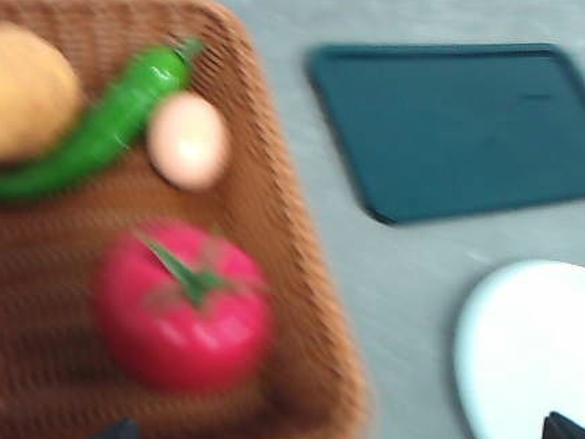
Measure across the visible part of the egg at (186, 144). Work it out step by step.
Actual size ~ 5.0 cm
Edges: (159, 172), (218, 113)
Apparent size = sqrt((218 - 159)**2 + (172 - 113)**2) = 83 px
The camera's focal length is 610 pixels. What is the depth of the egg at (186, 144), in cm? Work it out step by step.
Depth = focal length * actual size / apparent size = 610 * 5.0 / 83 = 36.7 cm
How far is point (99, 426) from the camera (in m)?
0.309
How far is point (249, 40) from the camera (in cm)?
38.9
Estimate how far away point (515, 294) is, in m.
0.425
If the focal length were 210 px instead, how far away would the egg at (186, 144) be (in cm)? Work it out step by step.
Depth = focal length * actual size / apparent size = 210 * 5.0 / 83 = 12.7 cm
